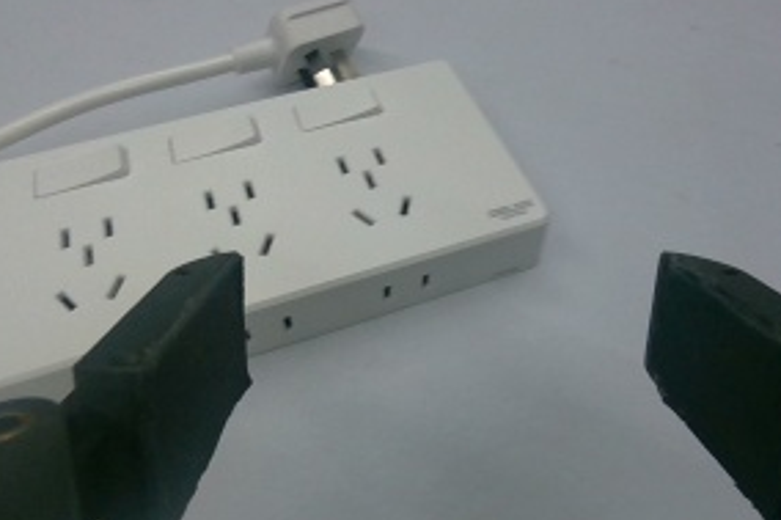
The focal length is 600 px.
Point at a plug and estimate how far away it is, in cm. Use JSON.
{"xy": [306, 48], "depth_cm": 23.4}
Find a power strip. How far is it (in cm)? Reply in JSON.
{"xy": [350, 180], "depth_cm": 19.5}
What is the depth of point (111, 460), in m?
0.068
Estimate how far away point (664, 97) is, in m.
0.256
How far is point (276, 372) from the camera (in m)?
0.181
